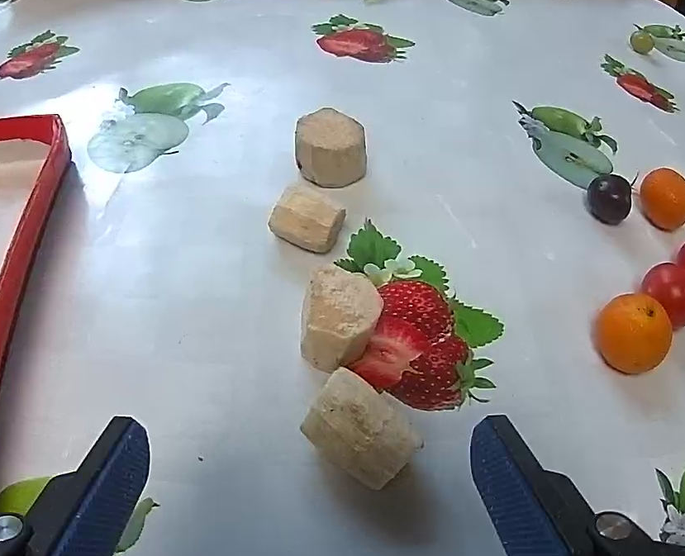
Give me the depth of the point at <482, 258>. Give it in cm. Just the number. 23.4
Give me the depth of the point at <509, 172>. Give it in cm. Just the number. 27.9
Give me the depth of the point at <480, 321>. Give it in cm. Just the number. 21.2
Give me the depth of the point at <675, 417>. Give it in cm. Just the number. 18.8
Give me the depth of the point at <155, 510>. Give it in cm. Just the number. 15.0
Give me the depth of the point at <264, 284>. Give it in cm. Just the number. 21.4
